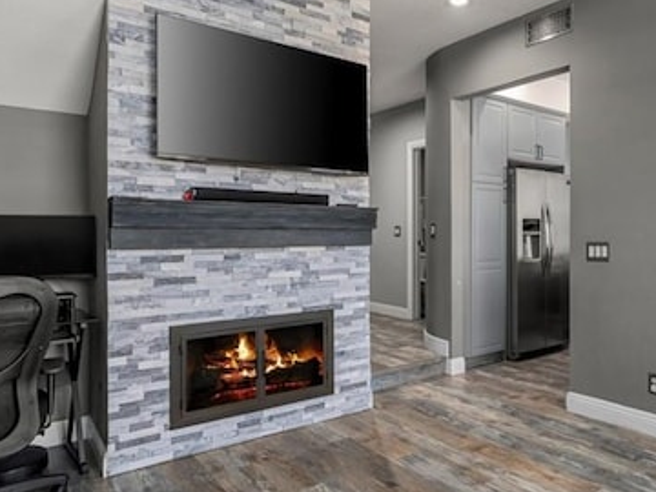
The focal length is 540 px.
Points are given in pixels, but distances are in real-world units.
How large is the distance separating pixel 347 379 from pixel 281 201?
128cm

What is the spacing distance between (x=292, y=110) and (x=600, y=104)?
196cm

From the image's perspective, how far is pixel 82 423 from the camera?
11.6 ft

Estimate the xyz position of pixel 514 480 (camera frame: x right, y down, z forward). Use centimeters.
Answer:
(93, 116, 257)

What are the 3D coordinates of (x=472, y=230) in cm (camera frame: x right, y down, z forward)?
(129, -14, 466)

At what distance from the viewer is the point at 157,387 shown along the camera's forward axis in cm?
311

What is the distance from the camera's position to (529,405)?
3.66m

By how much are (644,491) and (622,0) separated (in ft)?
9.33

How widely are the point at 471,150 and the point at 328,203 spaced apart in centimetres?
173

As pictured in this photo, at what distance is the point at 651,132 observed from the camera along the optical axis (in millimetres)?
2960

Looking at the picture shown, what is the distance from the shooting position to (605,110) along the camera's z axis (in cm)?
323

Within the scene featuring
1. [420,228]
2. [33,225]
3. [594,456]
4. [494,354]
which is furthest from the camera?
[420,228]

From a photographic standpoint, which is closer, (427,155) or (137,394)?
(137,394)

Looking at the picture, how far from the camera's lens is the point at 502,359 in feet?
16.1

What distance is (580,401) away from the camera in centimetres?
340

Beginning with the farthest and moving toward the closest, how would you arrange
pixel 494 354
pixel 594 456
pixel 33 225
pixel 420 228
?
1. pixel 420 228
2. pixel 494 354
3. pixel 33 225
4. pixel 594 456

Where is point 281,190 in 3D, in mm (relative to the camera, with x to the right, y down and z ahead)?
(-260, -343, 3454)

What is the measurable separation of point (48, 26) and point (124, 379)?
1.87m

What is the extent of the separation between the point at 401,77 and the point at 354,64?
223 centimetres

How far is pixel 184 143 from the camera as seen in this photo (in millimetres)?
3111

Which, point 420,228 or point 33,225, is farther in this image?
point 420,228

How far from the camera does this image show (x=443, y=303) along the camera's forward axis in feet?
15.4

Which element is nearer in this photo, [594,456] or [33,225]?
[594,456]
